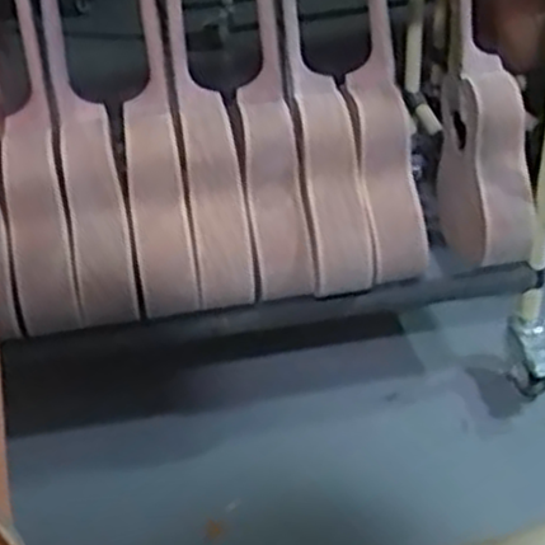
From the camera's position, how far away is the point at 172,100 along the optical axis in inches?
46.80

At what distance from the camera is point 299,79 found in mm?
1219

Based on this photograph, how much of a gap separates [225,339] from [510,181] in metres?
0.425

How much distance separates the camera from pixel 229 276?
1.193 metres

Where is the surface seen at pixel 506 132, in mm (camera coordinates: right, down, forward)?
(304, -182, 1245)

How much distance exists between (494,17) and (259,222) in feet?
2.683

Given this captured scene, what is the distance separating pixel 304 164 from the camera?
1.196 metres

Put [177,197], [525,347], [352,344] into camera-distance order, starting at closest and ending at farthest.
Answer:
[177,197], [525,347], [352,344]

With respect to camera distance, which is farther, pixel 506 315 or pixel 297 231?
pixel 506 315

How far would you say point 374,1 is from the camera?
123.4 cm

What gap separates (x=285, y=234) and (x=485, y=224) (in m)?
0.270

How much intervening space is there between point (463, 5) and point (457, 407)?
55.3cm

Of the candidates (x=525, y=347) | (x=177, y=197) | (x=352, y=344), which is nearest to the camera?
(x=177, y=197)

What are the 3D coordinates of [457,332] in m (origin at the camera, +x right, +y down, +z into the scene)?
(0.280, 0.090, 1.461)

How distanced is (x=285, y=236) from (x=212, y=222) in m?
0.094

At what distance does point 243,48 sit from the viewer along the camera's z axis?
7.478 ft

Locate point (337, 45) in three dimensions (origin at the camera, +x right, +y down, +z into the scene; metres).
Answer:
(0.086, -0.303, 1.265)

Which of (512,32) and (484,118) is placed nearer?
(484,118)

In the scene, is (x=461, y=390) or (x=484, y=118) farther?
(x=461, y=390)

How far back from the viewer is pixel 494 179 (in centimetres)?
124.5

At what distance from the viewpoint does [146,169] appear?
3.930ft

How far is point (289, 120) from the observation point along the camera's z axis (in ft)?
3.914

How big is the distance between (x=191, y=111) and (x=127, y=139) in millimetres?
89
